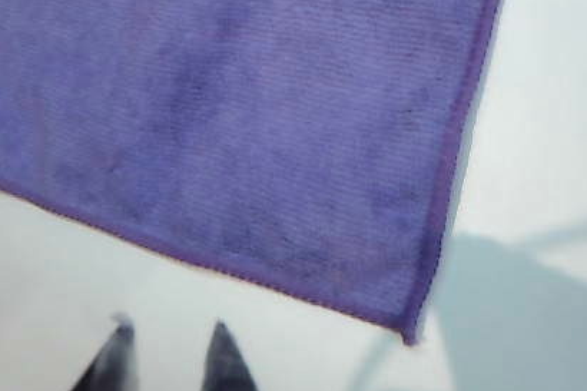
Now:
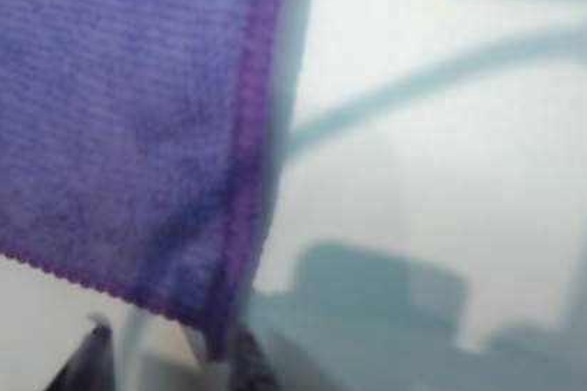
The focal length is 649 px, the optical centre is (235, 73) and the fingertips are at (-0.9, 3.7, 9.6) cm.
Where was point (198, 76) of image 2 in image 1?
[414, 172]
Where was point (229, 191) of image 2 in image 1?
[424, 240]
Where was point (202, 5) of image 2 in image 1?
[417, 135]
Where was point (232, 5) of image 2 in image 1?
[434, 136]
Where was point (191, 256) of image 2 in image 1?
[393, 282]
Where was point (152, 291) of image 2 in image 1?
[363, 304]
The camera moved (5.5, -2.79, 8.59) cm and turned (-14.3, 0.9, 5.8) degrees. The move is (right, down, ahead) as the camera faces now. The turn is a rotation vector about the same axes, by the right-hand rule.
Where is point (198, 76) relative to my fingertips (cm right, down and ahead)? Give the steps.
In image 1: (414, 172)
Lens distortion: small
Without the rotation = (414, 172) rotated by (14.3, -0.9, -5.8) degrees = (403, -9)
Shift in x = 403 - 198 = 205 px
Pixels from centre = 403 - 235 = 168 px
Depth = (focal length * move right - pixels from centre * move ahead) / shift = (649 * 5.5 - 168 * 8.59) / 205 = (3569.5 - 1443.12) / 205 = 2126.38 / 205 = 10.4 cm
Right of the camera = (x - centre x) * depth / focal length = (198 - 235) * 10.4 / 649 = -0.6 cm
Down from the camera = (y - centre y) * depth / focal length = (76 - 73) * 10.4 / 649 = 0.0 cm
From the fingertips = (right, down, depth) - fingertips = (-0.6, 0.0, 10.4) - (-0.9, 3.7, 9.6) = (0.3, -3.7, 0.8) cm
Between the fingers? no
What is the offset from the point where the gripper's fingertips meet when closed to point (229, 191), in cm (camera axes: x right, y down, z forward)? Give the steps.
In image 1: (424, 240)
Lens distortion: small
Without the rotation = (424, 240) rotated by (14.3, -0.9, -5.8) degrees = (415, 56)
Shift in x = 415 - 229 = 186 px
Pixels from centre = 415 - 235 = 180 px
Depth = (focal length * move right - pixels from centre * move ahead) / shift = (649 * 5.5 - 180 * 8.59) / 186 = (3569.5 - 1546.2) / 186 = 2023.3 / 186 = 10.9 cm
Right of the camera = (x - centre x) * depth / focal length = (229 - 235) * 10.9 / 649 = -0.1 cm
Down from the camera = (y - centre y) * depth / focal length = (191 - 73) * 10.9 / 649 = 2.0 cm
From the fingertips = (right, down, depth) - fingertips = (-0.1, 2.0, 10.9) - (-0.9, 3.7, 9.6) = (0.8, -1.7, 1.3) cm
Between the fingers? no
